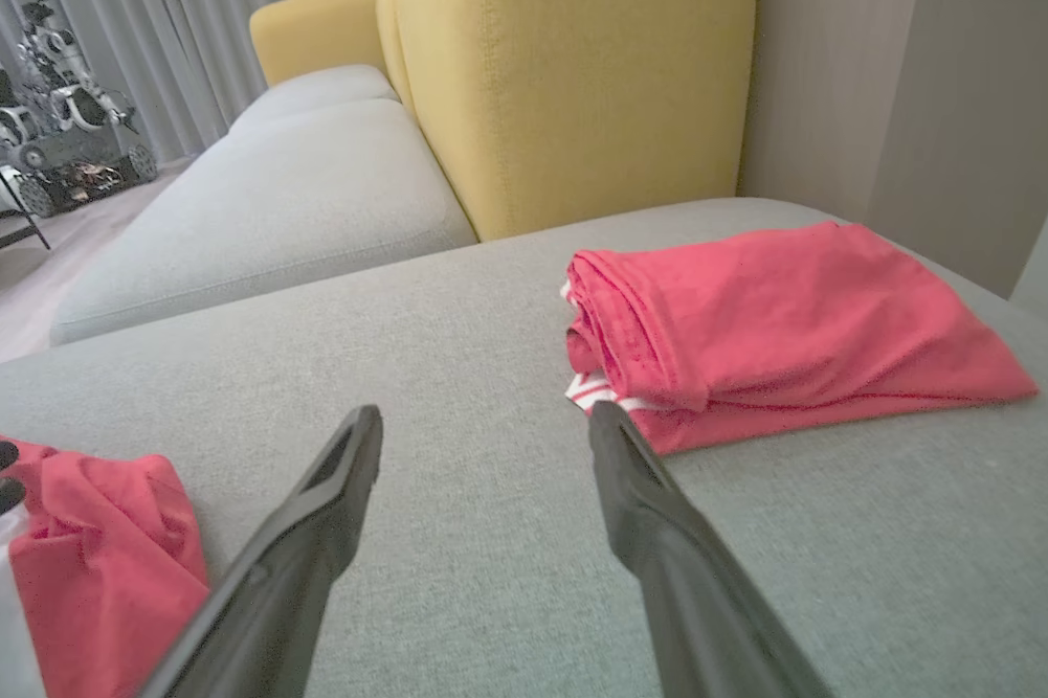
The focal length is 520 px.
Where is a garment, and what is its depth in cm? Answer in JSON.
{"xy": [773, 330], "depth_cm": 24.2}
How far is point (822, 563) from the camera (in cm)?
19.3
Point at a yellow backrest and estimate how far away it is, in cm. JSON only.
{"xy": [573, 76], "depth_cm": 50.5}
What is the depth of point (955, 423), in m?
0.23
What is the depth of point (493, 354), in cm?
31.6
